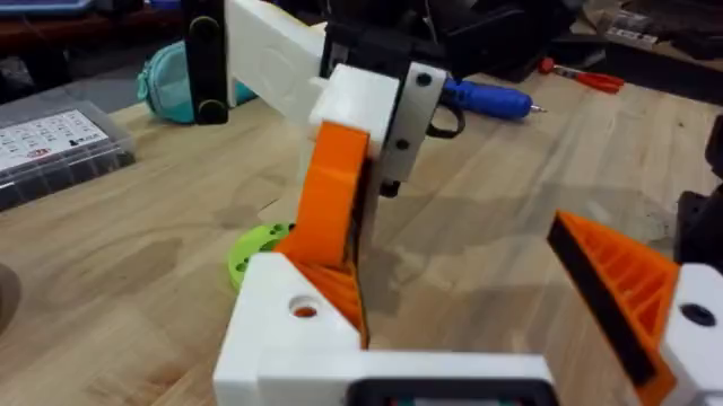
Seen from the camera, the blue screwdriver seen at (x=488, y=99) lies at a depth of 64.1 centimetres.
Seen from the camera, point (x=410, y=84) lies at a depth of 20.0 centimetres.
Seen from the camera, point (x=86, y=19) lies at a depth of 123.7 centimetres.
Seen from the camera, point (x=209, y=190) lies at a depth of 46.5 centimetres.
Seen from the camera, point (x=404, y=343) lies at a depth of 32.7 centimetres.
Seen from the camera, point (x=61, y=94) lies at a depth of 131.1 centimetres.
